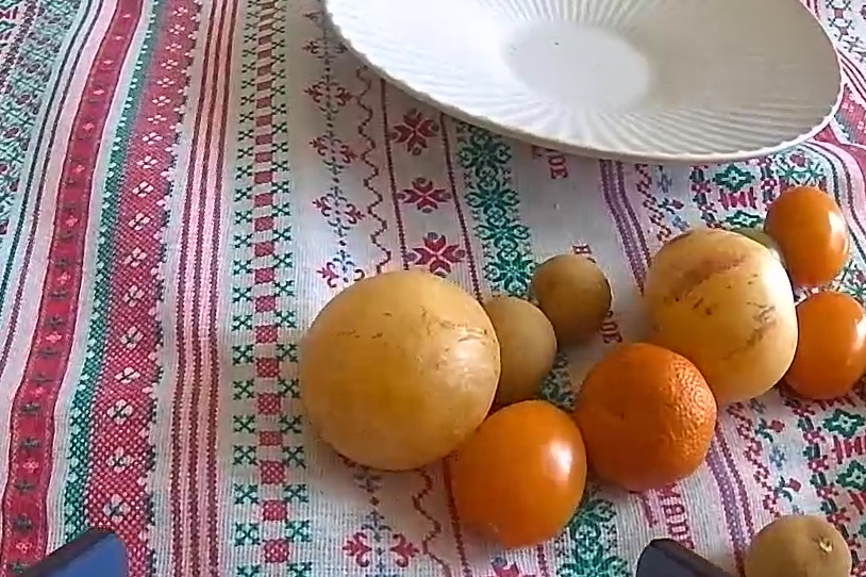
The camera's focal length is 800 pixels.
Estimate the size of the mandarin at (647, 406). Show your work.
Actual span ≈ 3.8 cm
Opposite edges: (625, 490), (663, 348)
Span in pixels = √((663 - 625)² + (490 - 348)²) = 147 px
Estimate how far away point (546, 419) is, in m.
0.191
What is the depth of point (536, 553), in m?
0.197
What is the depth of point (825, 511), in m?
0.202
